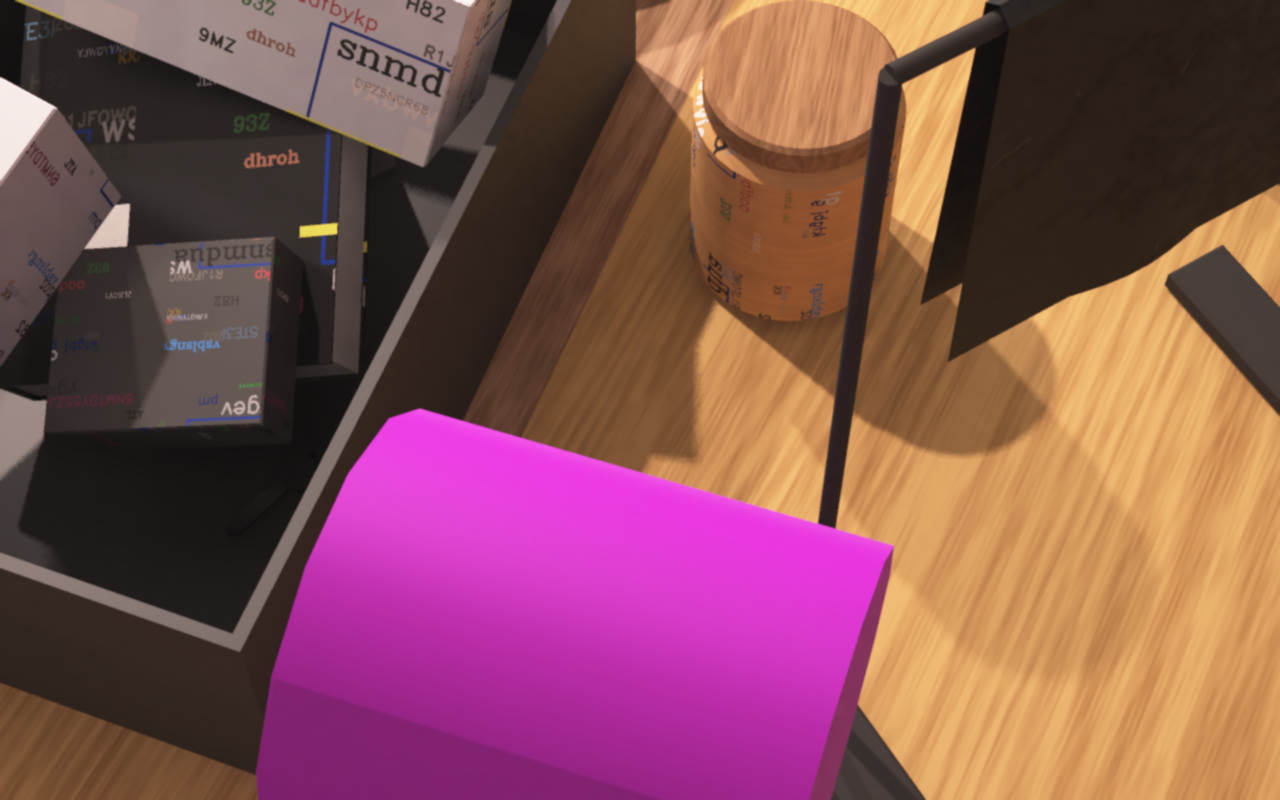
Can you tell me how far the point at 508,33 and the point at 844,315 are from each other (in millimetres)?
215

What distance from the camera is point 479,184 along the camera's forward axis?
0.882 meters

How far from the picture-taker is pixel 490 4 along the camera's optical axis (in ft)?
2.933

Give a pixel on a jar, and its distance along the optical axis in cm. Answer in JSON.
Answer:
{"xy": [786, 157], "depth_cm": 89.3}

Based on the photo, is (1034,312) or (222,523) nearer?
(1034,312)

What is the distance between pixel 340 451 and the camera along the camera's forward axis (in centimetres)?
81.8

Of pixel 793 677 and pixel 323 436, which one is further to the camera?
pixel 323 436

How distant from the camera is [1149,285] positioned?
100.0 centimetres

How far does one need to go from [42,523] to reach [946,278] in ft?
1.376

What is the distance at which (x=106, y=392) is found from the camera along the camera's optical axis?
0.866 meters

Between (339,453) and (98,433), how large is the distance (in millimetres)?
108

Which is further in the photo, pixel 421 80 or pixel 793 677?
pixel 421 80

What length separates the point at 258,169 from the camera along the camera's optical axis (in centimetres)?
90.9

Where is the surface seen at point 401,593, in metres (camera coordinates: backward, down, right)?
(-0.445, 0.037, -0.046)

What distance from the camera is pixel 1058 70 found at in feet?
1.990

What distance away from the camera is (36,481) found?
946 mm

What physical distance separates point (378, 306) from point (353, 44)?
14.7 cm

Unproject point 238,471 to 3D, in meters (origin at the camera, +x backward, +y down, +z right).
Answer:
(-0.949, 0.029, -0.165)
